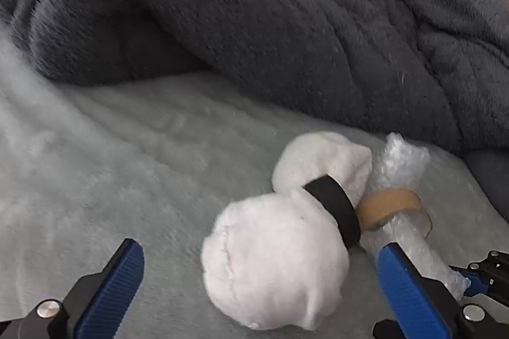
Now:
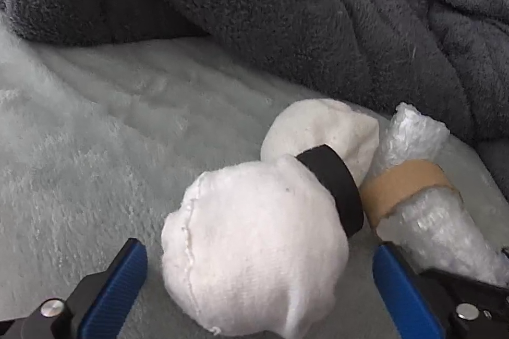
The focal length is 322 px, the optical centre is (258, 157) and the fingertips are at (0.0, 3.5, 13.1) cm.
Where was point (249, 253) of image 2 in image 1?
[277, 267]
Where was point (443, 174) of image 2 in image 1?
[418, 200]
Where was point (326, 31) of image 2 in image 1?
[324, 66]
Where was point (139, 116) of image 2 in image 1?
[168, 153]
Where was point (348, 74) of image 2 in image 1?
[344, 102]
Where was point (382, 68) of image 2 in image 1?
[374, 94]
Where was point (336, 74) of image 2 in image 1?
[333, 103]
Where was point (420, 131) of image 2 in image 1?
[406, 158]
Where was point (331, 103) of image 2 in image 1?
[331, 136]
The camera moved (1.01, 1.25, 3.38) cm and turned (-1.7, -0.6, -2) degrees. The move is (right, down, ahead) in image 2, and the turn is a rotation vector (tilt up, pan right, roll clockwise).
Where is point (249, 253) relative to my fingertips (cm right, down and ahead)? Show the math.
In image 1: (277, 267)
Lens distortion: small
With the camera's turn undone = (277, 267) rotated by (1.7, 0.6, 2) degrees = (277, 257)
Shift in x = 277 - 249 = 28 px
Pixels from centre = 277 - 258 = 19 px
Depth = (focal length · move right - pixels from centre · move ahead) / shift = (322 · 1.01 - 19 · 3.38) / 28 = (325.22 - 64.22) / 28 = 261 / 28 = 9.3 cm
Right of the camera = (x - centre x) · depth / focal length = (249 - 258) · 9.3 / 322 = -0.3 cm
Down from the camera = (y - centre y) · depth / focal length = (253 - 157) · 9.3 / 322 = 2.8 cm
From the fingertips = (right, down, depth) - fingertips = (-0.3, 2.8, 9.3) - (0.0, 3.5, 13.1) = (-0.3, -0.7, -3.8) cm
Between the fingers? maybe
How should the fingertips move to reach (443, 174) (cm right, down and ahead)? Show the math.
In image 1: (418, 200)
Lens distortion: too large to triangulate
Depth ≈ 14.4 cm
Right of the camera ≈ 9.4 cm
Down from the camera ≈ 0.9 cm
From the fingertips = (right, down, depth) - fingertips = (9.4, 0.9, 14.4) - (0.0, 3.5, 13.1) = (9.4, -2.6, 1.3) cm
Between the fingers? no
